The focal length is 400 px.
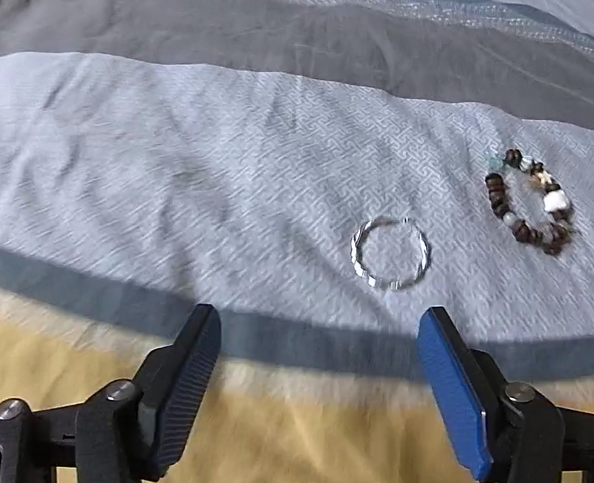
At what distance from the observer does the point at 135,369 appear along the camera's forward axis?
152 mm

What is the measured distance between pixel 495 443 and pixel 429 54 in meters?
0.325

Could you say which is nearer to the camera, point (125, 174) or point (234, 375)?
point (234, 375)

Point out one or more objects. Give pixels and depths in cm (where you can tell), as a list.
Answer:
- silver bangle [390,253]
- bedspread [116,170]: 21.0 cm

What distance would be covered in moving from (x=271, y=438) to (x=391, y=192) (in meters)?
0.142

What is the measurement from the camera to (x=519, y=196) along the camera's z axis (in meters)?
0.217

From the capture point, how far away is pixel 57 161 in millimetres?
208

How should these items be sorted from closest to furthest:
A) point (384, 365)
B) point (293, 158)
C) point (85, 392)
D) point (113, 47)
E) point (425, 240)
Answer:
point (85, 392) → point (384, 365) → point (425, 240) → point (293, 158) → point (113, 47)

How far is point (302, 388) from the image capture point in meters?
0.160

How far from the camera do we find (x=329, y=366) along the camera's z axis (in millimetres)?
167

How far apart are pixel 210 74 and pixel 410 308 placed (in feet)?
0.689

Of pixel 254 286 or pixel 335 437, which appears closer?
pixel 335 437

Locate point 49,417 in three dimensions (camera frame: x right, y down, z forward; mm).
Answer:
(-56, 41, 72)

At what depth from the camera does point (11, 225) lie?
18.0 centimetres

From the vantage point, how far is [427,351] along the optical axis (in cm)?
11.4

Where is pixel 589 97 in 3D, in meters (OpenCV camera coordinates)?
(0.280, -0.133, 0.290)

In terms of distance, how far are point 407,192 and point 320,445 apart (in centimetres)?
14.1

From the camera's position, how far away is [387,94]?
26.9 centimetres
